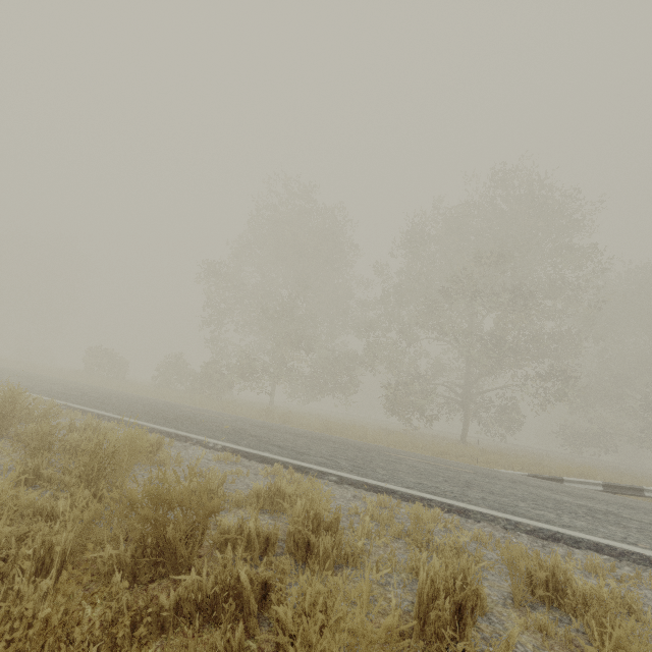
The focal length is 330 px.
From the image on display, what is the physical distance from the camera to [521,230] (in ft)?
68.9

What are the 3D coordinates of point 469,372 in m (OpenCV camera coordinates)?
(10.04, 3.25, 22.88)

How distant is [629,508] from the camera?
6.58 metres

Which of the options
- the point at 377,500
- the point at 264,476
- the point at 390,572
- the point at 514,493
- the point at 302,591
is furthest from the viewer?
the point at 514,493

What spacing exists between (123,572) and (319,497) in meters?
1.59

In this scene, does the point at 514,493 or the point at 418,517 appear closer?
the point at 418,517

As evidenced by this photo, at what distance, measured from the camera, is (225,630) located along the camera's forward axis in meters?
1.74

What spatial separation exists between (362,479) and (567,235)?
69.6 feet

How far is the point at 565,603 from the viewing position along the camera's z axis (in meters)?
2.59

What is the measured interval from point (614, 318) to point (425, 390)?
738 inches

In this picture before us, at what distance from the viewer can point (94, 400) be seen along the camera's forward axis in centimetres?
979

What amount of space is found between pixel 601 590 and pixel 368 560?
1.65 metres

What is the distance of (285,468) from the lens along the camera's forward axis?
582 cm

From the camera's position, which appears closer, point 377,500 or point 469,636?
point 469,636

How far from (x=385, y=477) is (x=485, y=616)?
11.9 ft

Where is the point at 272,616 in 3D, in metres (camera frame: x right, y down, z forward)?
(-0.33, 1.82, 2.04)

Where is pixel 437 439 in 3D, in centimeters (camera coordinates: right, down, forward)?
(729, 742, 2130)

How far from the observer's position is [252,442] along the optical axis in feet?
23.5

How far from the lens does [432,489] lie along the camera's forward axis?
5.54 meters

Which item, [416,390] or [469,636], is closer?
[469,636]

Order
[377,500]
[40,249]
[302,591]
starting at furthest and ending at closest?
[40,249] > [377,500] > [302,591]

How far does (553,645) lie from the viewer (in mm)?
2133
